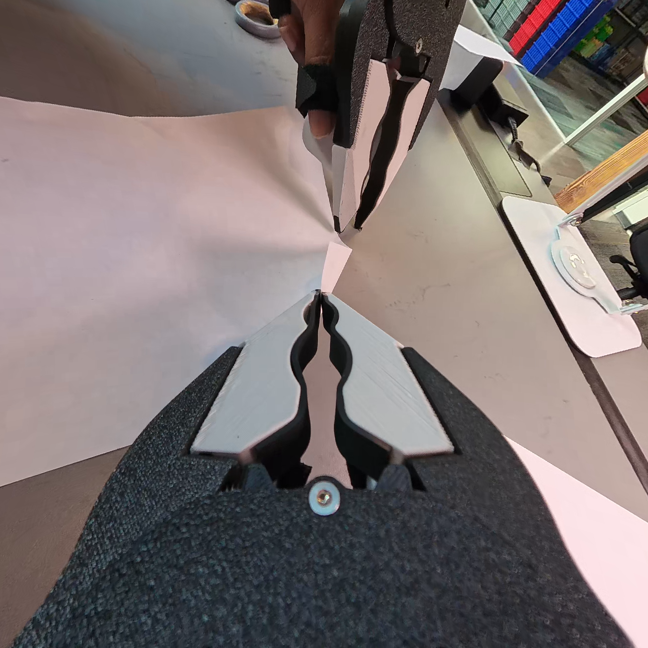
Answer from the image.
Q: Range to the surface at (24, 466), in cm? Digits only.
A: 11.2
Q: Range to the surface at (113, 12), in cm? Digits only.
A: 22.5
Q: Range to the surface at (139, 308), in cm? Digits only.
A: 15.0
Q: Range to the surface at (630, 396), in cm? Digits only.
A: 30.3
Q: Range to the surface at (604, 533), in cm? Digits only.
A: 21.5
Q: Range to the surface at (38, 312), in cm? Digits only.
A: 13.2
